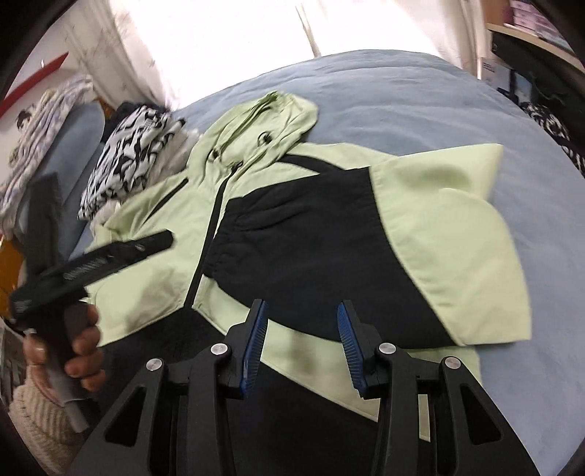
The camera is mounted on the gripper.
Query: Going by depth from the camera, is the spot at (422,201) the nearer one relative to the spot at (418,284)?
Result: No.
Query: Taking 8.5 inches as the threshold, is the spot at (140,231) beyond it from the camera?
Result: Yes.
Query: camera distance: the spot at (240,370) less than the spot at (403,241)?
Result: Yes.
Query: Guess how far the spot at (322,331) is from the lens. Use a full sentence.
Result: The z-distance from the camera to the spot at (322,331) is 7.9 inches.
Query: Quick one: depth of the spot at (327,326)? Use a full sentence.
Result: The depth at the spot at (327,326) is 7.9 inches.
